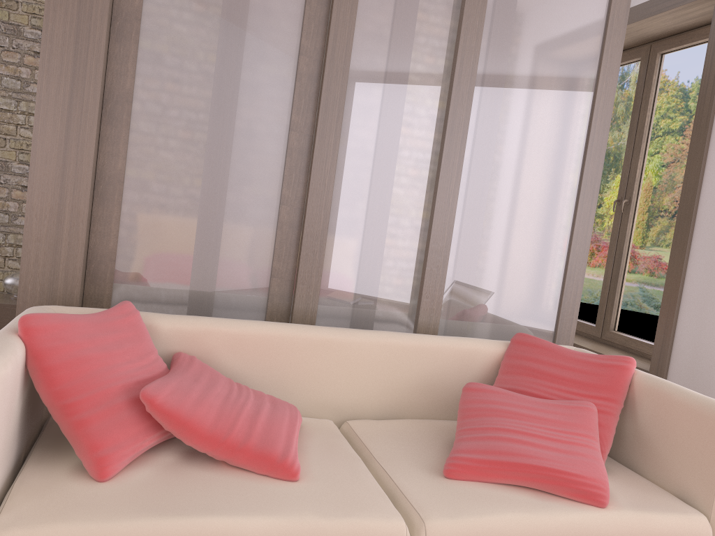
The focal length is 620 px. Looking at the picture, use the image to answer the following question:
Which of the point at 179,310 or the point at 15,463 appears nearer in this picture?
the point at 15,463

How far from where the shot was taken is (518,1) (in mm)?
2628

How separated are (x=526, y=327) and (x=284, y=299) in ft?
3.65

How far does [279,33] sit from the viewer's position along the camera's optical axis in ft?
8.03

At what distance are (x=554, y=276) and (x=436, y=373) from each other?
81cm

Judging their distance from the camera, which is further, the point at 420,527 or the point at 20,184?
the point at 20,184

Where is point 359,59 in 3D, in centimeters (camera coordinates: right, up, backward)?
(1, 84, -251)

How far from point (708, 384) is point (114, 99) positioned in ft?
10.9

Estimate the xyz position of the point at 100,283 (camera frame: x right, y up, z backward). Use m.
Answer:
(-0.98, -0.06, -2.35)

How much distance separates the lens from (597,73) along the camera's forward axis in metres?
2.78

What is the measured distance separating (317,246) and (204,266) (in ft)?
1.50

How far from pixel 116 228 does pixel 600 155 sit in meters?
2.10

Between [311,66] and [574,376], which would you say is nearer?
[574,376]

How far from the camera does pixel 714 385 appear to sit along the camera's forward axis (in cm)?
339

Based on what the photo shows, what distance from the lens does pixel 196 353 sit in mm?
2153

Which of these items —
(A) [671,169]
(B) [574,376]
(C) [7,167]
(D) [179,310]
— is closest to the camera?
(B) [574,376]

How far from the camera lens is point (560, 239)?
2.83 meters

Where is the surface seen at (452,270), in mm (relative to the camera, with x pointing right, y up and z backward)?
(414, -11, -2687)

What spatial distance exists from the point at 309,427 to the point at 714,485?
130 cm

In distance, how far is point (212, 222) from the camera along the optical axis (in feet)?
8.07

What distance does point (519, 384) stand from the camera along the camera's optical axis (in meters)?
2.34

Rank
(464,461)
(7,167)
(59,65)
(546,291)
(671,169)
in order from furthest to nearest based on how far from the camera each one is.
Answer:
(7,167) → (671,169) → (546,291) → (59,65) → (464,461)

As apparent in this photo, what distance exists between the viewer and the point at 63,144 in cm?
216
